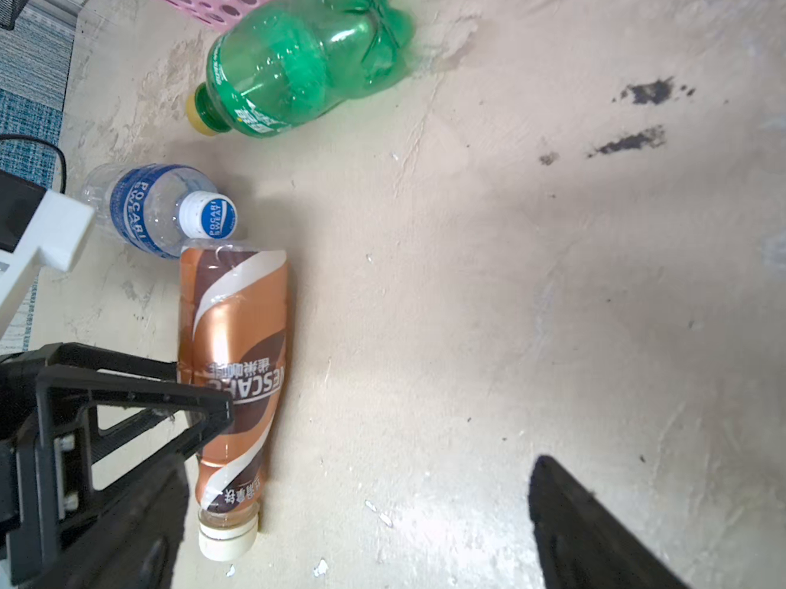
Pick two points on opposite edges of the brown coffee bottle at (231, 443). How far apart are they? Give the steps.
Physical size: about 16.3 cm
Edge pixels: (229, 557), (236, 245)
Size in the image = sqrt((236 - 229)^2 + (557 - 245)^2) = 312 px
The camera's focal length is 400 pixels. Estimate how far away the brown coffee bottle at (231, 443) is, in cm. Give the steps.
Distance from the camera = focal length * physical size / size in the image = 400 * 16.3 / 312 = 20.9 cm
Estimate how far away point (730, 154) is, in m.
0.129
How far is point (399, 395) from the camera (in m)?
0.192
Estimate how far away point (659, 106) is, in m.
0.143
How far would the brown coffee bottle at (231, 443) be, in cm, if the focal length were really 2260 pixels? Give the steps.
Distance from the camera = focal length * physical size / size in the image = 2260 * 16.3 / 312 = 118.1 cm
